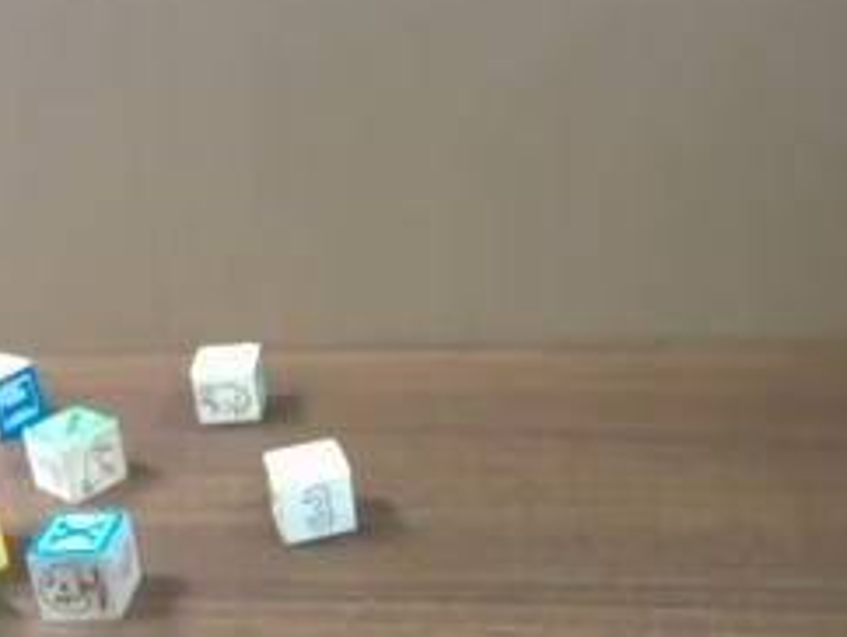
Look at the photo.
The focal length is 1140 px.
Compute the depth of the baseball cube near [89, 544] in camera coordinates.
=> 41.2 cm.
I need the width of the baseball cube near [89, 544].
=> 3.8 cm.
